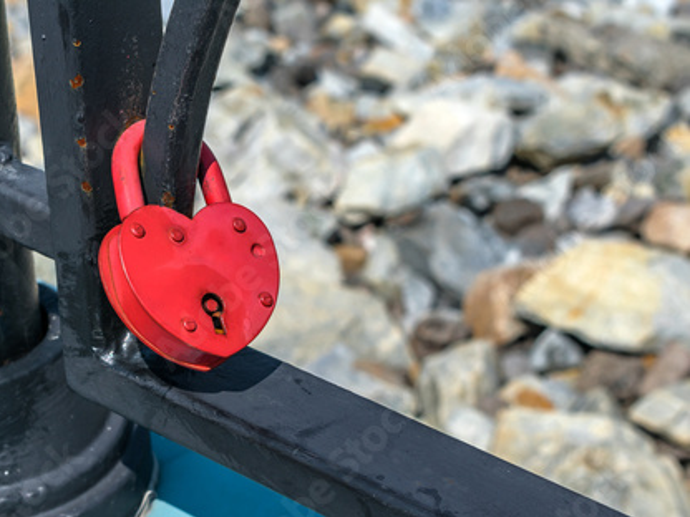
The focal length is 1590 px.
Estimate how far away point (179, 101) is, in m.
0.620
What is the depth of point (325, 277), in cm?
133.3
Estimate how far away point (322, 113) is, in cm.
165.9
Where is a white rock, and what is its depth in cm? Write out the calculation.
Pixel: (460, 135)
Edges: (403, 125), (513, 146)
Apparent size = √((513 - 403)² + (146 - 125)²) = 112 px
Real size ≈ 10.8 cm
Depth = focal length · real size / apparent size = 1590 · 10.8 / 112 = 153.3 cm
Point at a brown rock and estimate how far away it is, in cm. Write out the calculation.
Pixel: (496, 304)
Edges: (483, 338), (510, 267)
Apparent size = √((510 - 483)² + (338 - 267)²) = 76 px
Real size ≈ 6.5 cm
Depth = focal length · real size / apparent size = 1590 · 6.5 / 76 = 136.0 cm
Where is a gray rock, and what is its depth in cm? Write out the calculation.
Pixel: (332, 325)
Edges: (272, 315), (403, 337)
Apparent size = √((403 - 272)² + (337 - 315)²) = 133 px
Real size ≈ 10.8 cm
Depth = focal length · real size / apparent size = 1590 · 10.8 / 133 = 129.1 cm
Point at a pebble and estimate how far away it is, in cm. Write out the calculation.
Pixel: (451, 247)
Edges: (397, 237), (506, 257)
Apparent size = √((506 - 397)² + (257 - 237)²) = 111 px
Real size ≈ 10.1 cm
Depth = focal length · real size / apparent size = 1590 · 10.1 / 111 = 144.7 cm
